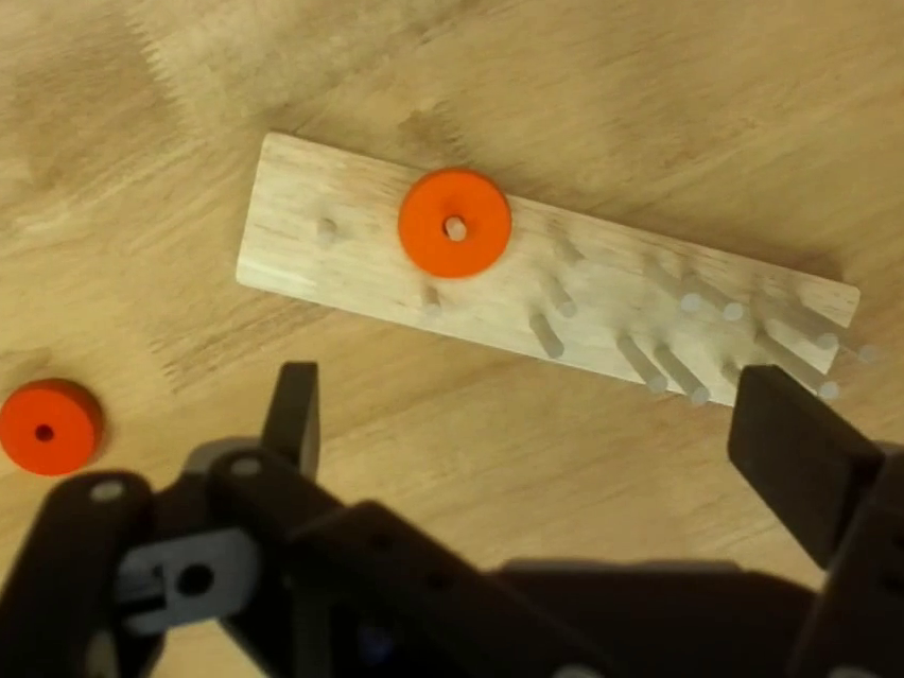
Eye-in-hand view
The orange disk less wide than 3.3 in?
yes
